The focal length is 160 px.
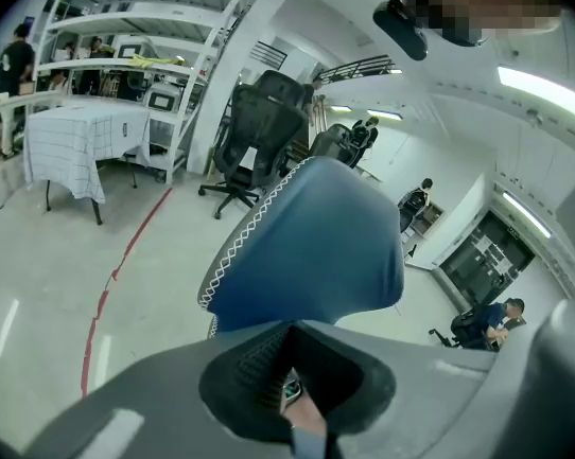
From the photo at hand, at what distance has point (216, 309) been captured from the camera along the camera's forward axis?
157mm

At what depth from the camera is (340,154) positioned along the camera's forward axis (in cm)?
150.2

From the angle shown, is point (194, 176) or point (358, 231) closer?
point (358, 231)

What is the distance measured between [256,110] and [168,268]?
1.062 meters

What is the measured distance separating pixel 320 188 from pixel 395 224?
0.697ft

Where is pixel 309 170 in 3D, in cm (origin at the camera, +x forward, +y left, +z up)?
(19.9, -2.7, 7.6)

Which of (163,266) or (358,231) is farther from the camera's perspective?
(163,266)

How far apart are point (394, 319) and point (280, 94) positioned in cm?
205.9

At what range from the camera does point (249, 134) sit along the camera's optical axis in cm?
99.6

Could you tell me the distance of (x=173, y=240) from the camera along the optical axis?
2.932 ft

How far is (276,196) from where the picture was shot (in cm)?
17.9

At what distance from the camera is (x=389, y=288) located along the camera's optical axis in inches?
13.20

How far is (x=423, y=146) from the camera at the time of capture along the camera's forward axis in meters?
2.556

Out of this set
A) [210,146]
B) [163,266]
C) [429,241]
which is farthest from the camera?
[429,241]

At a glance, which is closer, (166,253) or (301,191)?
(301,191)

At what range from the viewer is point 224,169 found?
3.633 ft

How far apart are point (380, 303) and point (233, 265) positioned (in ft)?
1.275

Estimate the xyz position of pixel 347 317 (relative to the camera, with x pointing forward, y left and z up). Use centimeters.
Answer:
(104.9, -44.9, -65.5)

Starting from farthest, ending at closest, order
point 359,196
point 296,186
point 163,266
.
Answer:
point 163,266, point 359,196, point 296,186

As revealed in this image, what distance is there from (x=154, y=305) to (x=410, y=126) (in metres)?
4.986

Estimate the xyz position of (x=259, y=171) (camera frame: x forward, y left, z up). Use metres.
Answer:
(1.188, 0.215, 0.449)

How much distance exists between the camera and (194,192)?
138.8 cm

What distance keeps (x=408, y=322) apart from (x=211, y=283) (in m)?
2.065
